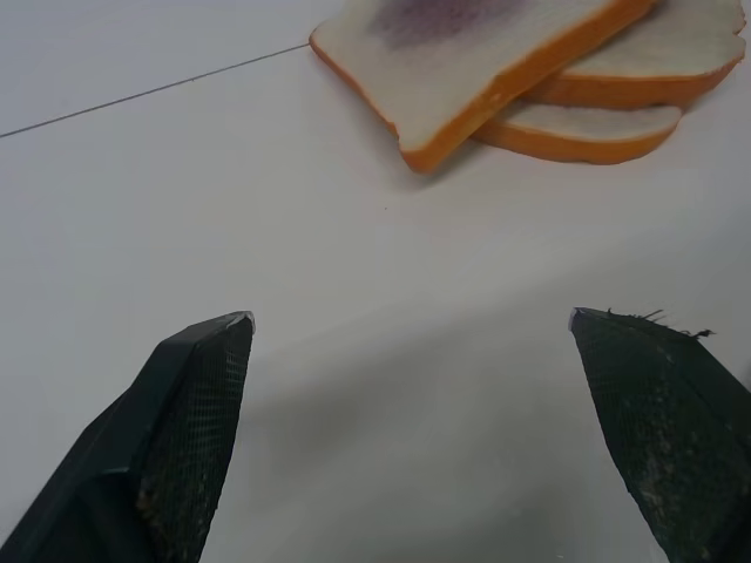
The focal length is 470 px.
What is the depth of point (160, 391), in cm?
6.5
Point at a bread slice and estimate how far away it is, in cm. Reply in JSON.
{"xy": [535, 129], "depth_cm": 16.9}
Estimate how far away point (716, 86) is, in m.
0.170
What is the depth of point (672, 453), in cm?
6.9
